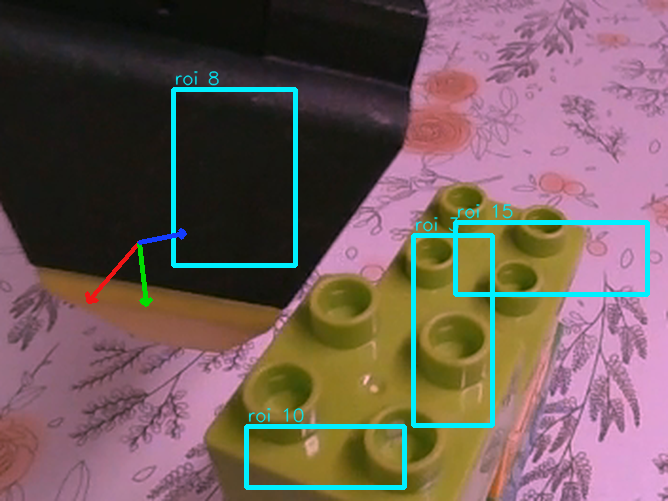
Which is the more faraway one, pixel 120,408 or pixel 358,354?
Pixel 120,408, I'd say.
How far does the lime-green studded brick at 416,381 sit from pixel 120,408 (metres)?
Roughly 0.167 m in a straight line.
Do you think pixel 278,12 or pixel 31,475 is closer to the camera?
Pixel 278,12 is closer.
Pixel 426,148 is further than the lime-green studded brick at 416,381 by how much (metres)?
Approximately 0.234 m.
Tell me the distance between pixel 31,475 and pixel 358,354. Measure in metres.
0.164 m or so.
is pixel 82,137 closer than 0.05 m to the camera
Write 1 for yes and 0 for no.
0
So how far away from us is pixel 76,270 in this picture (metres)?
0.108 m from the camera.
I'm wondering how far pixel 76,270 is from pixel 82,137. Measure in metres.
It's about 0.021 m.
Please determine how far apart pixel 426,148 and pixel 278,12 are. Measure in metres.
Estimated: 0.250 m.
